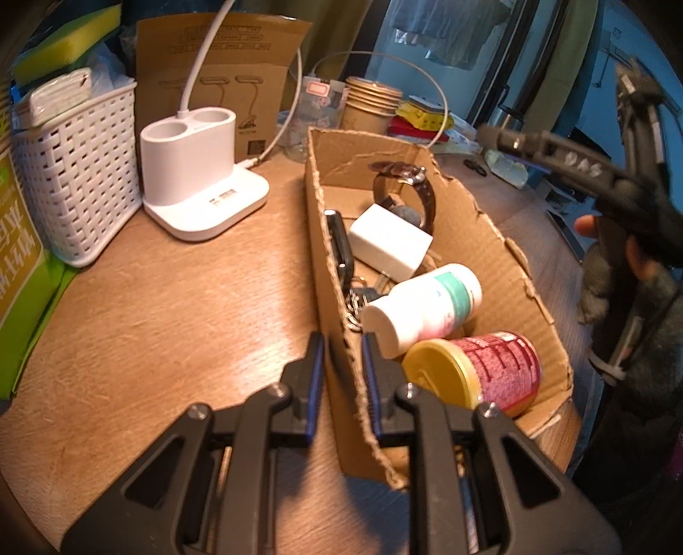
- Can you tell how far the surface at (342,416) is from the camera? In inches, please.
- 3.9 inches
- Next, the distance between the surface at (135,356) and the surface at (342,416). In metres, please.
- 0.120 metres
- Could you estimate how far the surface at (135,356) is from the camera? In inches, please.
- 4.4 inches
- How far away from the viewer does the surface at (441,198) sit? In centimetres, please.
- 21.9 centimetres
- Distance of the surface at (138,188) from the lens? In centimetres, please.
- 17.1 centimetres
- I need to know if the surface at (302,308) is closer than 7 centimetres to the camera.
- no
